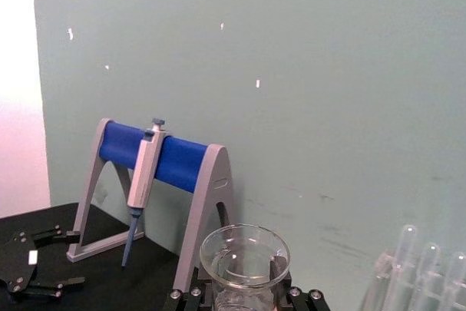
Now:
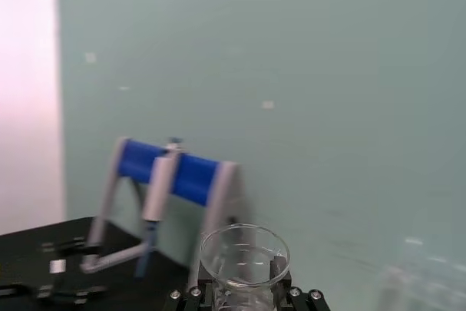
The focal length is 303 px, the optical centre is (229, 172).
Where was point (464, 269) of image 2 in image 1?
[461, 257]
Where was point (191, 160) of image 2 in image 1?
[177, 142]
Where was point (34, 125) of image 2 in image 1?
[13, 107]
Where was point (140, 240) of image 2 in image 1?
[125, 227]
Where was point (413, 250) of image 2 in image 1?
[408, 238]
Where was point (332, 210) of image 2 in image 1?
[324, 195]
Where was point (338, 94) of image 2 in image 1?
[334, 72]
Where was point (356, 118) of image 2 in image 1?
[352, 98]
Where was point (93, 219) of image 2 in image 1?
[78, 205]
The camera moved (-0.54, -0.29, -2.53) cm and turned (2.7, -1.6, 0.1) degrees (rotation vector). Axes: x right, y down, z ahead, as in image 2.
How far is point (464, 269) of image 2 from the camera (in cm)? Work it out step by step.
Same point in image 1: (461, 257)
Lens distortion: small
Corrected for the turn = (461, 257) rotated by (-2.7, 1.6, -0.1) degrees = (478, 274)
Disparity in x = 478 − 464 = 14 px
Pixels from centre = 478 − 229 = 249 px
Depth = (focal length × move right − pixels from centre × move ahead) ÷ disparity = (303 × (-0.54) − 249 × (-2.53)) ÷ 14 = (-163.62 − (-629.97)) ÷ 14 = 466.35 ÷ 14 = 33.3 cm
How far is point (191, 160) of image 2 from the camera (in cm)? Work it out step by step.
Same point in image 1: (177, 142)
Lens distortion: small
Corrected for the turn = (177, 142) rotated by (-2.7, 1.6, -0.1) degrees = (186, 157)
Disparity in x = 186 − 191 = -5 px, too small to triangulate
Estimated depth ≈ 47.7 cm
